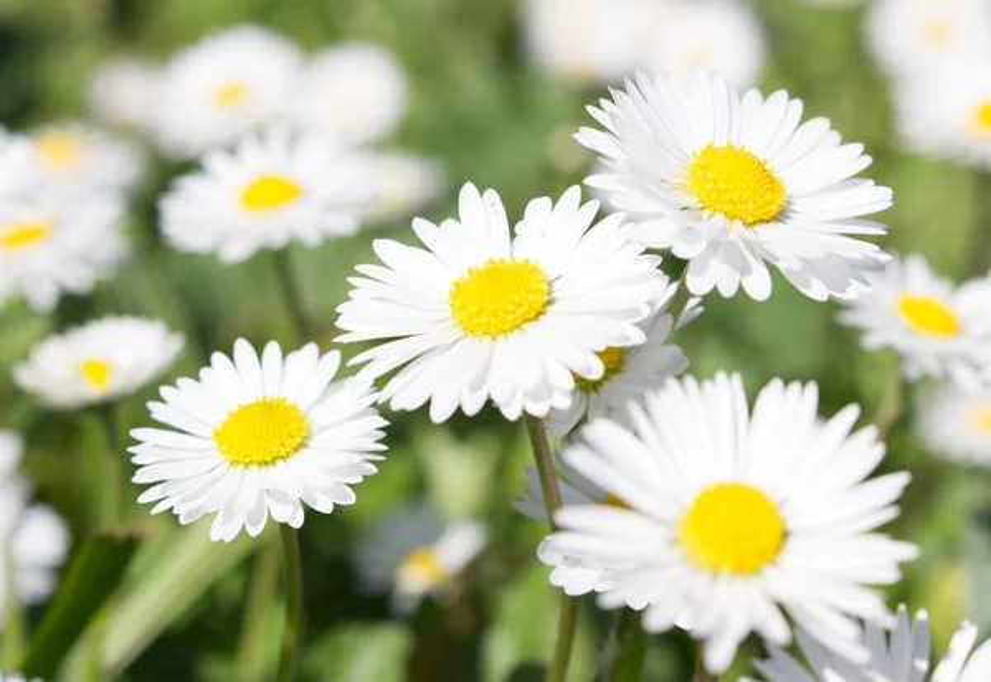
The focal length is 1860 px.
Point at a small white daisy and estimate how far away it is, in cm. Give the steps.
Location: (737, 516)
Opposite edges: (562, 456), (915, 555)
Span in pixels = √((915 − 562)² + (555 − 456)²) = 367 px
Physical span ≈ 2.5 cm
Depth = focal length × physical span ÷ span in pixels = 1860 × 2.5 ÷ 367 = 12.7 cm
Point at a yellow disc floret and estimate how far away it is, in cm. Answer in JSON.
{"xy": [732, 529], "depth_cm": 12.8}
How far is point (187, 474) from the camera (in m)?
0.147
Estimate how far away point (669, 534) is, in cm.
12.8
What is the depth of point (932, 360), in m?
0.189
